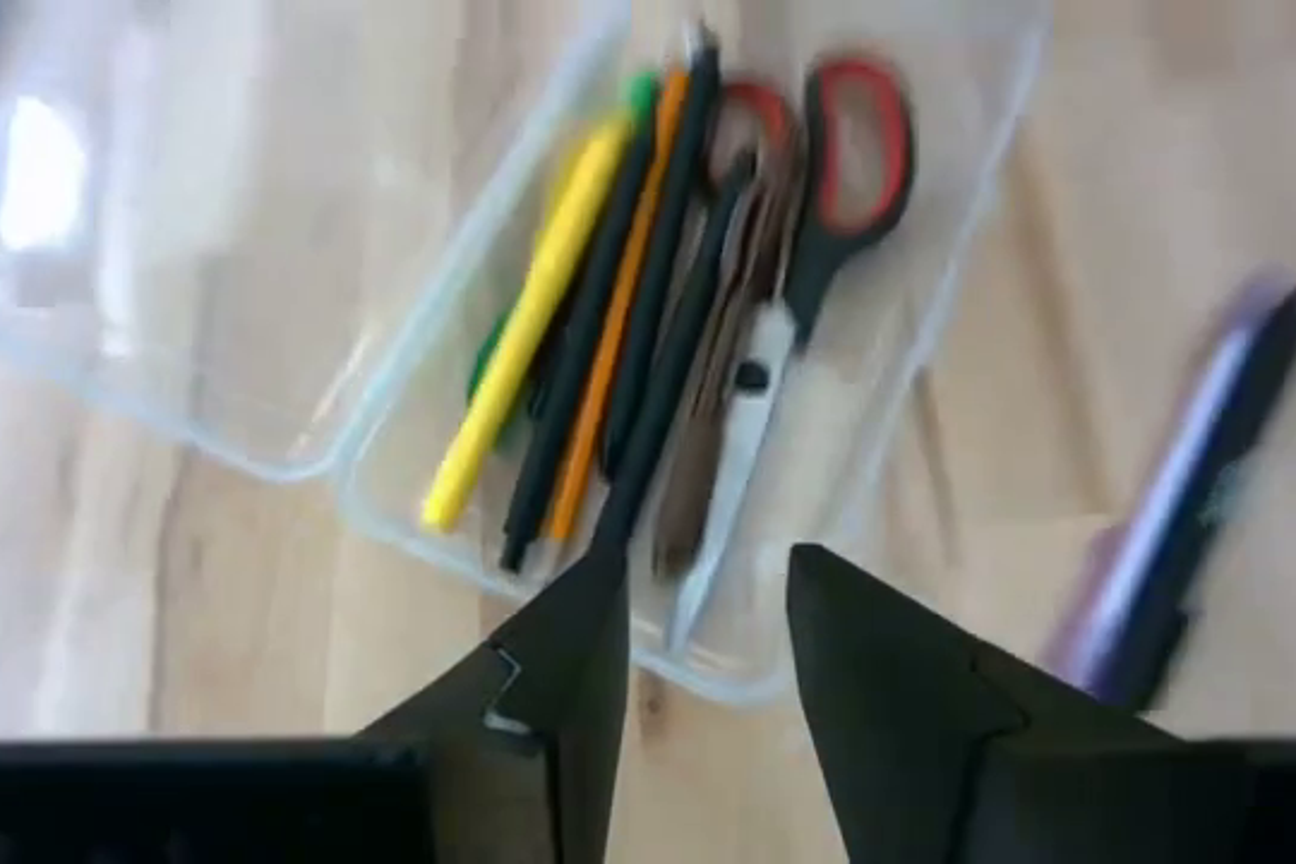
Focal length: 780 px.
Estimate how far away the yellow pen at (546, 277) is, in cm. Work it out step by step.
Physical size ~ 14.1 cm
Opposite edges: (432, 529), (625, 106)
Size in the image = sqrt((625 - 432)**2 + (529 - 106)**2) = 465 px
Depth = focal length * physical size / size in the image = 780 * 14.1 / 465 = 23.7 cm
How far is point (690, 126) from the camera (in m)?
0.235
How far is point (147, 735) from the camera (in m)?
0.216
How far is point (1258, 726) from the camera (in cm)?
18.5
